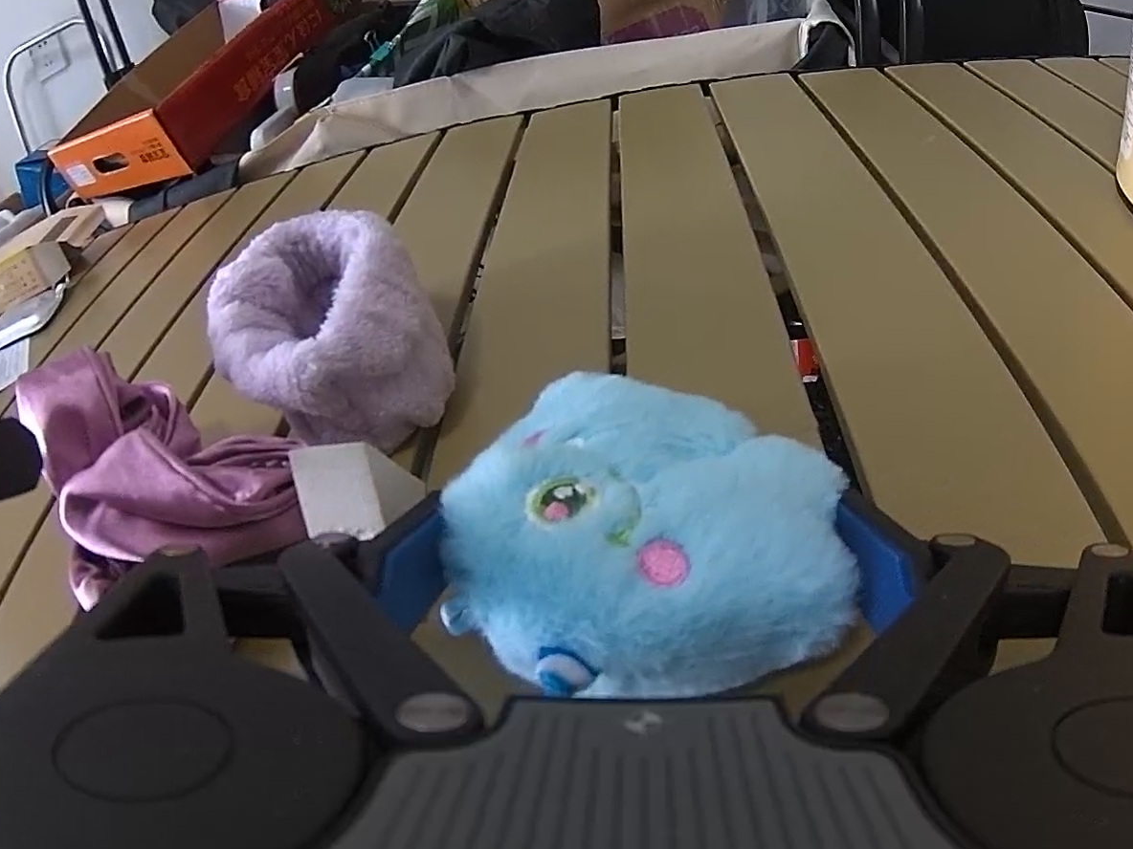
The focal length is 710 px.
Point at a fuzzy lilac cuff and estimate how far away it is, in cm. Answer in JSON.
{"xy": [327, 325], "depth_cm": 18.0}
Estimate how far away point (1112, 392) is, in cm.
17.7
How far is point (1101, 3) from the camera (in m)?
0.869
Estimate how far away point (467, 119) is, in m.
0.493
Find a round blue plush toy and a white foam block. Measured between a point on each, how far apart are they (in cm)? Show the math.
Round blue plush toy: at (644, 540), depth ≈ 11.3 cm
White foam block: at (338, 489), depth ≈ 14.8 cm
Offset in the image plane ≈ 6.9 cm
Depth offset = 14.8 - 11.3 = 3.5 cm
Straight-line distance = √(offset in the image plane² + depth offset²) = √(6.9² + 3.5²) = 7.7 cm
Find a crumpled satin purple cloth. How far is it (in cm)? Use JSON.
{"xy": [136, 468], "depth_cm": 14.2}
